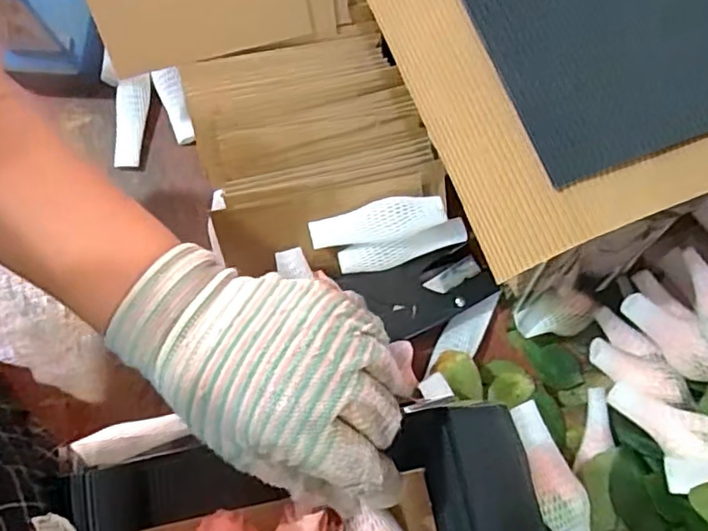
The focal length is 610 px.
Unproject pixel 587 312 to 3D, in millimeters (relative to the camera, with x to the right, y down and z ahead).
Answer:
(158, 32, 410)

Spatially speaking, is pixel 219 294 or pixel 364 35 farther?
pixel 364 35

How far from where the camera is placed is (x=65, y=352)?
0.44 meters

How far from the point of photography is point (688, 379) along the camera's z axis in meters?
0.35

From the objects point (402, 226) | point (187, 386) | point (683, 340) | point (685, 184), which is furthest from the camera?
point (402, 226)

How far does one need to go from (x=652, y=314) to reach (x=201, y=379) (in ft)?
0.83

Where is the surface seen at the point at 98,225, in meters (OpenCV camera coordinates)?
(-0.108, -0.017, 0.255)

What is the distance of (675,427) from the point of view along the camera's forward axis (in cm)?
32.9

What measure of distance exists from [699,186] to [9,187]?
315mm

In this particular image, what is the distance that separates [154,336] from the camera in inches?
10.05

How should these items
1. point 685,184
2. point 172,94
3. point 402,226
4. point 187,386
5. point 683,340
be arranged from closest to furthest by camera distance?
1. point 187,386
2. point 685,184
3. point 683,340
4. point 402,226
5. point 172,94

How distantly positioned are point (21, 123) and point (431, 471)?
242mm

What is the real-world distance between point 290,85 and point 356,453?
0.28 metres

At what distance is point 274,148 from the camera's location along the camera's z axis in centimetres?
40.8

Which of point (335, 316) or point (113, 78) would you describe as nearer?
point (335, 316)

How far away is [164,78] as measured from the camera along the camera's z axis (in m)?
0.43

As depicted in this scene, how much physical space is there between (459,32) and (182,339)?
0.23 meters

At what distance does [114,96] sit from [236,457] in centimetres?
35.1

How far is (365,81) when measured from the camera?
0.42m

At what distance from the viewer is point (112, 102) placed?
489mm

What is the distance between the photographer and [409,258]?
40.7 centimetres

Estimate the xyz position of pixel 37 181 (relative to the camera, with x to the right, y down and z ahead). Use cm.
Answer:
(-13.2, -3.5, 25.3)

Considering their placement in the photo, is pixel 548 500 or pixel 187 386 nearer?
pixel 187 386
